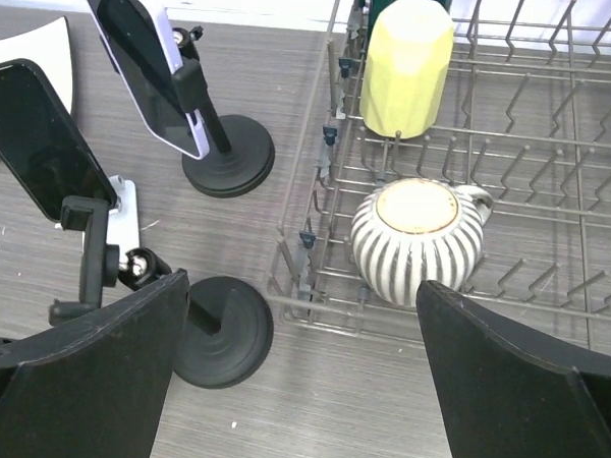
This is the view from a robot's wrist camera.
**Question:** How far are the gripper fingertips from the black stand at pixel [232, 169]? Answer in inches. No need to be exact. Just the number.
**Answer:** 13

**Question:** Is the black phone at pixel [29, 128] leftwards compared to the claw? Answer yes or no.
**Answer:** yes

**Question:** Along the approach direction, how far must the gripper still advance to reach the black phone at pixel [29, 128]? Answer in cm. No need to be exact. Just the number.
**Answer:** 22

